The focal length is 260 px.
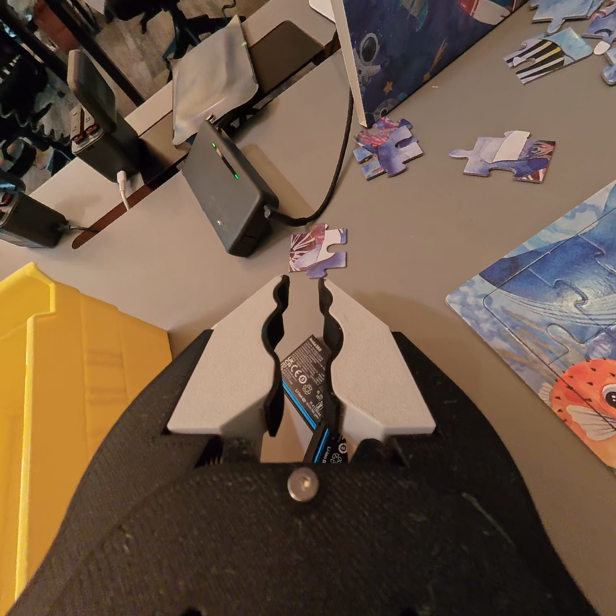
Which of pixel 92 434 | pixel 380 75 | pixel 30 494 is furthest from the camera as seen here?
pixel 380 75

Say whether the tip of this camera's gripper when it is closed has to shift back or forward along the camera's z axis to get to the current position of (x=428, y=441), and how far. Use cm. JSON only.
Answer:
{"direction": "back", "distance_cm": 9.1}

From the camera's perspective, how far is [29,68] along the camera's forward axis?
1.312 metres

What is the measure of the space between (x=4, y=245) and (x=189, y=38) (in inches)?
76.82

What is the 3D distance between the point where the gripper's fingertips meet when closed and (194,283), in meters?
0.136

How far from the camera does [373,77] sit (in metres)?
0.201

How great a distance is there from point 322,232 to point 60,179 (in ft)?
1.390

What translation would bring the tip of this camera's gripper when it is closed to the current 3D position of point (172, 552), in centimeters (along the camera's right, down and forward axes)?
(-2.2, 5.4, -11.1)

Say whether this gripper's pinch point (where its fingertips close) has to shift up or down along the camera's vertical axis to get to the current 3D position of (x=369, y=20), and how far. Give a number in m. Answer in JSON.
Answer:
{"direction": "up", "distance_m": 0.181}

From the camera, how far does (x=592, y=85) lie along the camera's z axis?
0.180 meters

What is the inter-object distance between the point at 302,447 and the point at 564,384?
0.151 metres

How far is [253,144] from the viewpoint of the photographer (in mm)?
272

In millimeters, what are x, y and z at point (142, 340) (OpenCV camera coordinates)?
(-124, 24, 195)

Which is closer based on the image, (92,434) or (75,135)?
(92,434)

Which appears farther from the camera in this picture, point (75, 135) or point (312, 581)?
point (75, 135)

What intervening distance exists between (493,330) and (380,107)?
7.95 inches

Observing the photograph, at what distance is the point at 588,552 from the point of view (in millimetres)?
117

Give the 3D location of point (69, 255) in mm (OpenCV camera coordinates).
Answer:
(-290, -64, 314)

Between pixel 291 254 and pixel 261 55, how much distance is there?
0.285 meters

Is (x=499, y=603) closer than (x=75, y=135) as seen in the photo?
Yes

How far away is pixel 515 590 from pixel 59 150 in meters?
2.238

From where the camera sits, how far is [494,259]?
0.545 ft

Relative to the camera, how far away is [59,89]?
91.01 inches

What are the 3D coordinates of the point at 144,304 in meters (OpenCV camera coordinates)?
(-0.159, -0.004, 0.251)

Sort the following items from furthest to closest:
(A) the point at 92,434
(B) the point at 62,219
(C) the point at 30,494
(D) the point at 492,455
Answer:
(B) the point at 62,219 → (A) the point at 92,434 → (C) the point at 30,494 → (D) the point at 492,455

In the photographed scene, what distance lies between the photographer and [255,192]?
193 mm

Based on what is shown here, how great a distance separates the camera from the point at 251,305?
109mm
